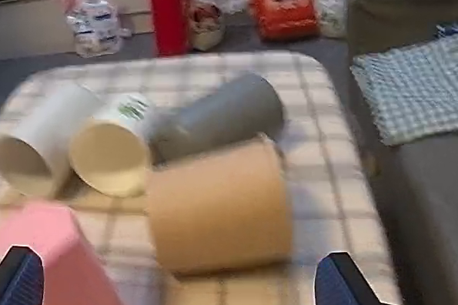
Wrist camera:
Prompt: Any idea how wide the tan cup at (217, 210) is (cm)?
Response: 8.8

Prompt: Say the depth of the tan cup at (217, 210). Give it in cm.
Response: 28.9

